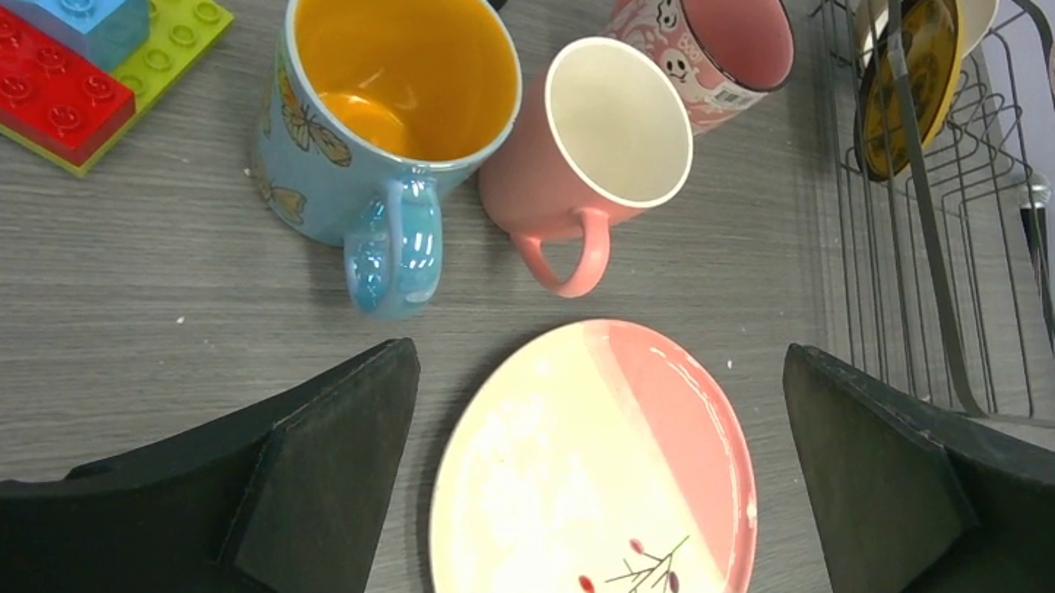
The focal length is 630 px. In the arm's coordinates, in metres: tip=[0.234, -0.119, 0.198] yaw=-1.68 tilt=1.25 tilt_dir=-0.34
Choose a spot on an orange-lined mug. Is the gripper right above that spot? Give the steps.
Orange-lined mug: at (396, 82)
Spot straight below the gripper: (383, 416)
Offset right in the picture ≈ -0.020 m (as if seen from straight overhead; perspective puts the point's pixel right of the landing spot)
Offset up in the picture ≈ 0.153 m
Picture right, in the arm's axes = (cos(yaw), sin(yaw)) = (cos(-1.68), sin(-1.68)) = (-0.109, -0.994)
Picture up, in the arm's axes = (-sin(yaw), cos(yaw)) = (0.994, -0.109)
Move = offset right × picture right + offset up × picture up = -0.020 × (-0.109, -0.994) + 0.153 × (0.994, -0.109) = (0.154, 0.003) m
Goal = tip + move = (0.234, -0.119) + (0.154, 0.003) = (0.388, -0.116) m
Distance to move = √(0.154² + 0.003²) = 0.154 m
Lined up (within 0.02 m)? 0.154 ≥ 0.02, so no
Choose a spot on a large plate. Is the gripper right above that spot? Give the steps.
Large plate: at (593, 525)
Spot straight below the gripper: (383, 416)
Offset right in the picture ≈ 0.116 m
Offset up in the picture ≈ -0.053 m
Picture right, in the arm's axes = (cos(yaw), sin(yaw)) = (cos(-1.68), sin(-1.68)) = (-0.109, -0.994)
Picture up, in the arm's axes = (-sin(yaw), cos(yaw)) = (0.994, -0.109)
Move = offset right × picture right + offset up × picture up = 0.116 × (-0.109, -0.994) + (-0.053) × (0.994, -0.109) = (-0.065, -0.110) m
Goal = tip + move = (0.234, -0.119) + (-0.065, -0.110) = (0.169, -0.229) m
Distance to move = √((-0.065)² + (-0.110)²) = 0.128 m
Lined up (within 0.02 m)? 0.128 ≥ 0.02, so no
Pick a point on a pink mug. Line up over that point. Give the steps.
Pink mug: at (569, 192)
Spot straight below the gripper: (383, 416)
Offset right in the picture ≈ 0.047 m
Offset up in the picture ≈ 0.093 m
Picture right, in the arm's axes = (cos(yaw), sin(yaw)) = (cos(-1.68), sin(-1.68)) = (-0.109, -0.994)
Picture up, in the arm's axes = (-sin(yaw), cos(yaw)) = (0.994, -0.109)
Move = offset right × picture right + offset up × picture up = 0.047 × (-0.109, -0.994) + 0.093 × (0.994, -0.109) = (0.087, -0.057) m
Goal = tip + move = (0.234, -0.119) + (0.087, -0.057) = (0.321, -0.176) m
Distance to move = √(0.087² + (-0.057)²) = 0.104 m
Lined up before the move (within 0.02 m)? 0.104 ≥ 0.02, so no
